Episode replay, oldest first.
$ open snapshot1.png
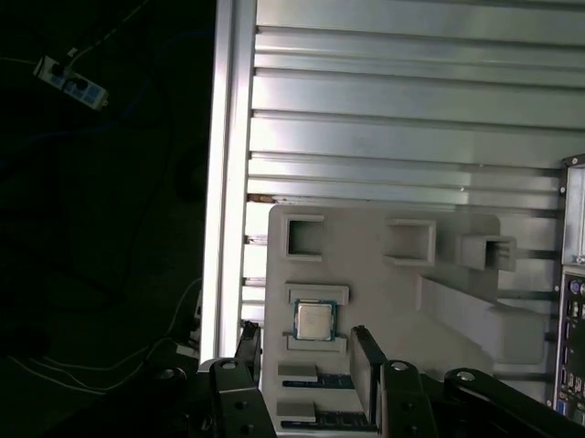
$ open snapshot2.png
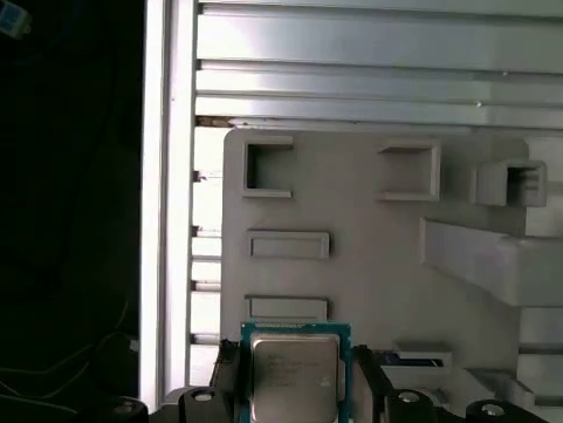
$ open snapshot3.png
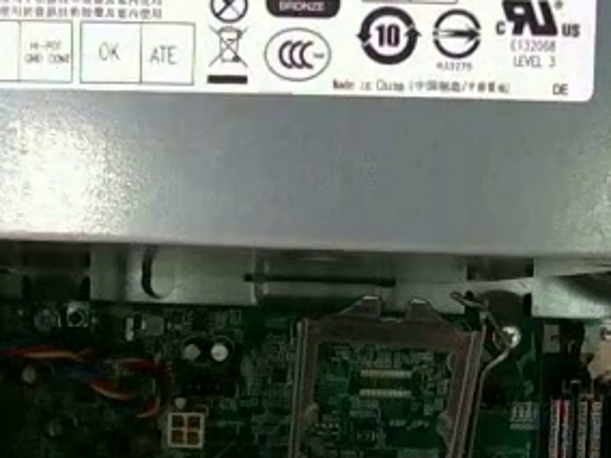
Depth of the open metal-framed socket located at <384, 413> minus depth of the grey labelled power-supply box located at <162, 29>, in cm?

13.7

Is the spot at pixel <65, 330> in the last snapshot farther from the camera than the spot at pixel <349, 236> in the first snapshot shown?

Nope.

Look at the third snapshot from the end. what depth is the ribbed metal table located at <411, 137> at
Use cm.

34.3

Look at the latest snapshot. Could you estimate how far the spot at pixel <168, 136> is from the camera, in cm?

10.4

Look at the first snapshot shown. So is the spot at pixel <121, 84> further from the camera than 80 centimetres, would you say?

Yep.

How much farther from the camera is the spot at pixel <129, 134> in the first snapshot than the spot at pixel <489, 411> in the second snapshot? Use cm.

107.4

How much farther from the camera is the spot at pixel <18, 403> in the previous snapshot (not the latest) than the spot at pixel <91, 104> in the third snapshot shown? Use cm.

109.0

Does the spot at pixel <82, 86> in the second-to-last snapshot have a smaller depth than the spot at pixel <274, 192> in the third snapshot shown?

Nope.

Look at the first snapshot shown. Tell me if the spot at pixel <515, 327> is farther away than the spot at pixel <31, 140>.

Nope.

